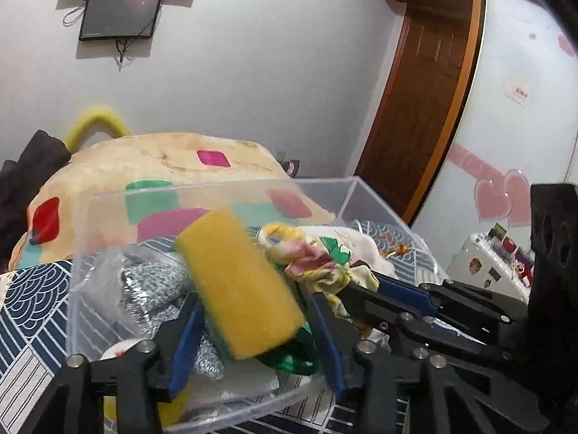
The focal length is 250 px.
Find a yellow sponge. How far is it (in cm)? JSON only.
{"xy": [255, 313], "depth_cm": 9.6}
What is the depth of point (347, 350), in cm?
7.7
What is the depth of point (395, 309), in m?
0.111
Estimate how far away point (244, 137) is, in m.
1.595
